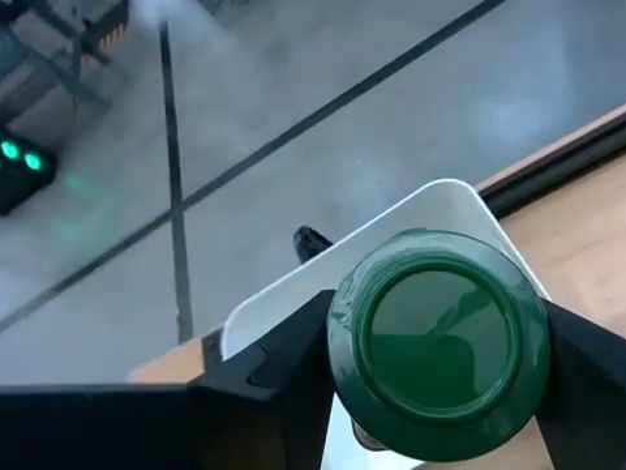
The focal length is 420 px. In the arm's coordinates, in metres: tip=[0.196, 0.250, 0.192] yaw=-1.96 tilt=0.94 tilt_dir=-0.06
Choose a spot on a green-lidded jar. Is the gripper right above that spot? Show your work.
Green-lidded jar: pixel (438, 342)
Where the gripper would land: (417, 313)
Offset right in the picture ≈ 0.011 m
Offset up in the picture ≈ -0.015 m
Picture right, in the arm's axes = (cos(yaw), sin(yaw)) = (cos(-1.96), sin(-1.96)) = (-0.379, -0.925)
Picture up, in the arm's axes = (-sin(yaw), cos(yaw)) = (0.925, -0.379)
Move = offset right * picture right + offset up * picture up = 0.011 * (-0.379, -0.925) + (-0.015) * (0.925, -0.379) = (-0.018, -0.004) m
New position = tip + move = (0.196, 0.250) + (-0.018, -0.004) = (0.178, 0.246) m
Distance to move = sqrt((-0.018)^2 + (-0.004)^2) = 0.018 m
Lined up (within 0.02 m)? 0.018 < 0.02, so yes
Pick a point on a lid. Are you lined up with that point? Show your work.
Lid: pixel (350, 393)
Where the gripper would land: (417, 313)
Offset right in the picture ≈ -0.006 m
Offset up in the picture ≈ -0.023 m
Picture right, in the arm's axes = (cos(yaw), sin(yaw)) = (cos(-1.96), sin(-1.96)) = (-0.379, -0.925)
Picture up, in the arm's axes = (-sin(yaw), cos(yaw)) = (0.925, -0.379)
Move = offset right * picture right + offset up * picture up = -0.006 * (-0.379, -0.925) + (-0.023) * (0.925, -0.379) = (-0.019, 0.014) m
New position = tip + move = (0.196, 0.250) + (-0.019, 0.014) = (0.177, 0.264) m
Distance to move = sqrt((-0.019)^2 + 0.014^2) = 0.024 m
Lined up (within 0.02 m)? 0.024 >= 0.02, so no
